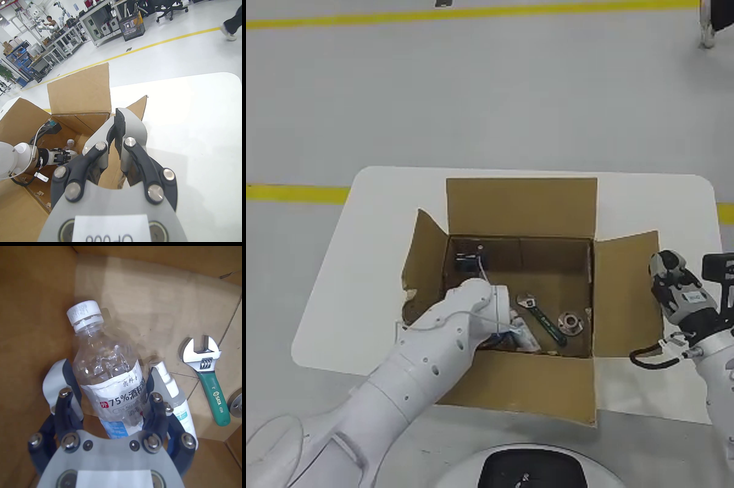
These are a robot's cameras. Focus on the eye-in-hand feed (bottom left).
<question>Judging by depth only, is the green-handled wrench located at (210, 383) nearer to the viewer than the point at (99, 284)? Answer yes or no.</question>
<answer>No.</answer>
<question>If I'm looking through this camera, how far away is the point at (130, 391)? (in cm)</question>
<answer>10.2 cm.</answer>
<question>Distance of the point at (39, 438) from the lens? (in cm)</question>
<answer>6.5 cm.</answer>
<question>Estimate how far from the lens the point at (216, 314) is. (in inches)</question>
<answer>4.8 in.</answer>
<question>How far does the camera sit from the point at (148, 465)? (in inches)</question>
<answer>2.1 in.</answer>
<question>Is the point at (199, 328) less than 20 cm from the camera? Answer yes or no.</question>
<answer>Yes.</answer>
